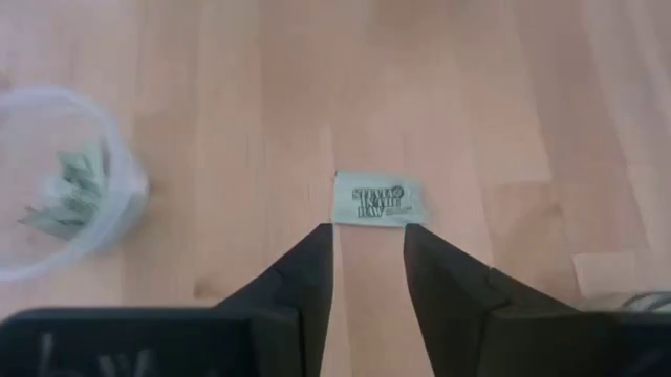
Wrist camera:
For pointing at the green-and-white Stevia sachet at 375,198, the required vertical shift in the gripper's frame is down.
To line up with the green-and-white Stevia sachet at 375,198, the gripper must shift right.
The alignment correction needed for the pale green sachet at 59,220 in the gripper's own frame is 18.5 cm to the left and 3.8 cm down.
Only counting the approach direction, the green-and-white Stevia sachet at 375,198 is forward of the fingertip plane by 10.7 cm.
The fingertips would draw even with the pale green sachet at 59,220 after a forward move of 9.5 cm.
